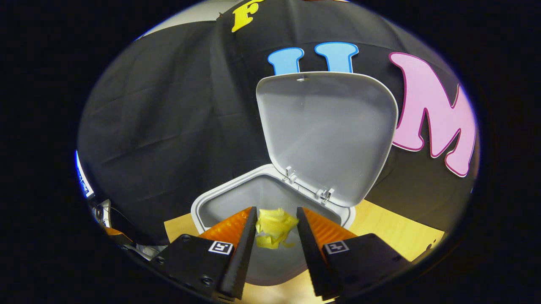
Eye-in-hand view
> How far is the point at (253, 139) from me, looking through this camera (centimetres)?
76.1
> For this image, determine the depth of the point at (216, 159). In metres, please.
0.818
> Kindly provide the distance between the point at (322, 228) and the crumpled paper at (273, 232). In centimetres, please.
5.0
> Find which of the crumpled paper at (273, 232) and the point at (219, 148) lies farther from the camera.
point at (219, 148)
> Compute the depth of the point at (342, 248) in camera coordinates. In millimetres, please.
53
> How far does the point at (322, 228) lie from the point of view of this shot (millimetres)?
91
